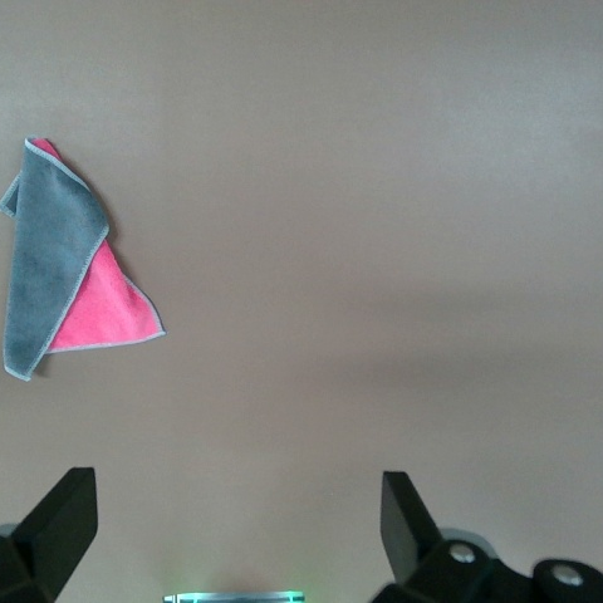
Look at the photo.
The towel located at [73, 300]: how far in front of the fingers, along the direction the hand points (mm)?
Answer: 393
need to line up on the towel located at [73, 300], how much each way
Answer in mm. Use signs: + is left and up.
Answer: [215, 18]
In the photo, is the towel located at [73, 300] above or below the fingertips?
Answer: above
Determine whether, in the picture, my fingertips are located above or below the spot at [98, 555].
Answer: above
